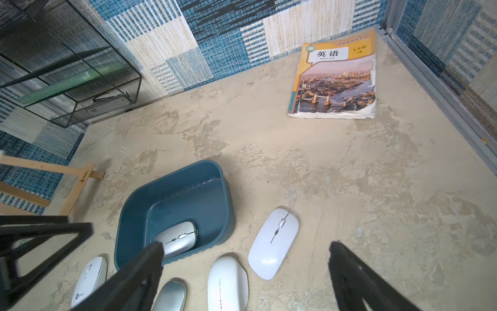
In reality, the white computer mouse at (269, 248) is 5.8 centimeters wide.
